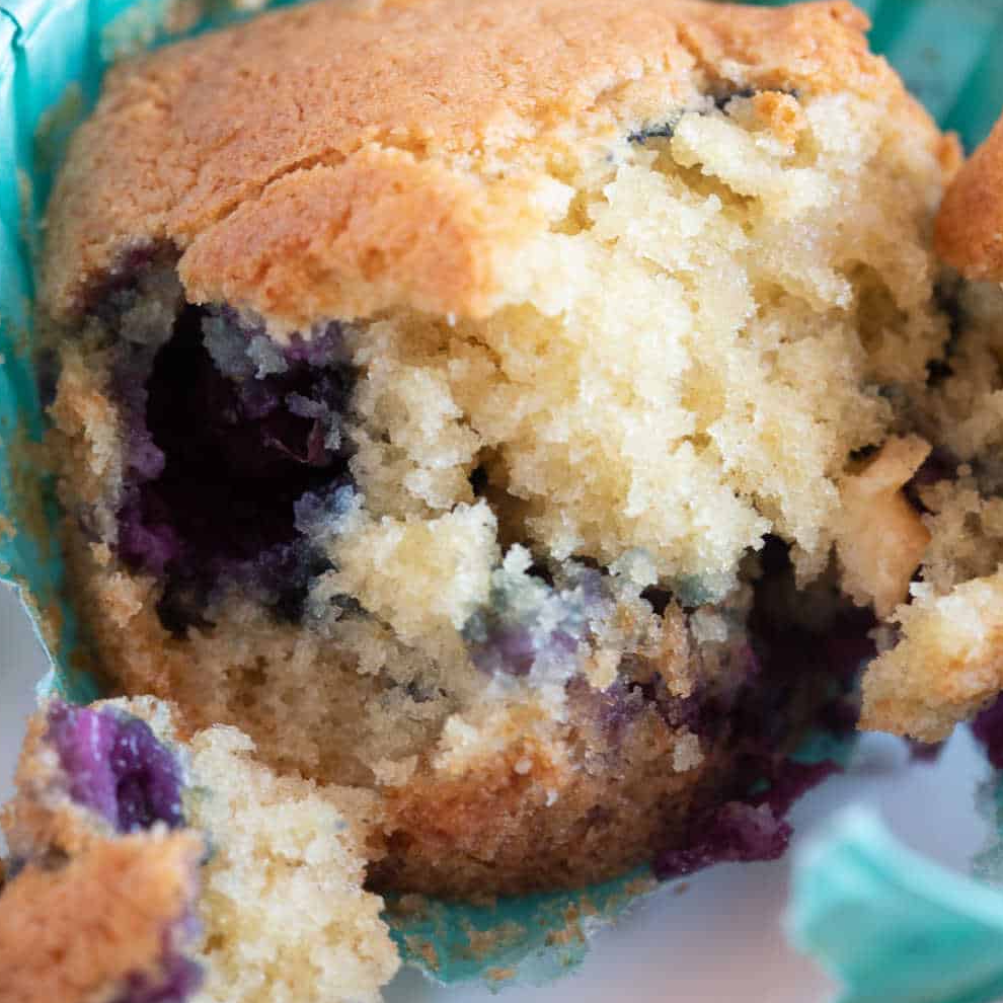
[request] What distance separates the golden brown muffin top near (408, 136) from the camera?
[a] 8.4 centimetres [b] 16.0 centimetres [c] 4.4 centimetres [d] 30.5 centimetres
[reply] [b] 16.0 centimetres
[request] Before I do anything, I need to know how wide the dark purple blueberry near (229, 462) is. I need it in centimetres.
[reply] 1.2 centimetres.
[request] Please determine how far apart the dark purple blueberry near (229, 462) and the golden brown muffin top near (408, 136) are.
[a] 0.4 centimetres [b] 1.0 centimetres [c] 4.6 centimetres [d] 2.1 centimetres
[reply] [d] 2.1 centimetres
[request] distance camera the dark purple blueberry near (229, 462)
[a] 3.5 centimetres [b] 16.2 centimetres [c] 35.1 centimetres [d] 7.5 centimetres
[reply] [b] 16.2 centimetres
